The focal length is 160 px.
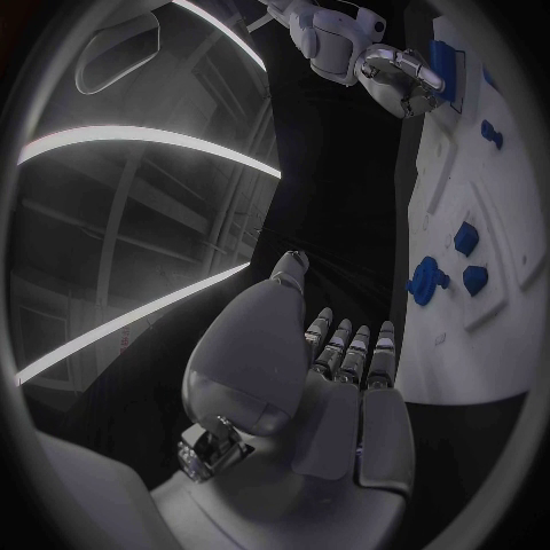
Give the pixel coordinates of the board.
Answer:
(504, 195)

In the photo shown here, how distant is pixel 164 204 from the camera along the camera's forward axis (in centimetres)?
169.2
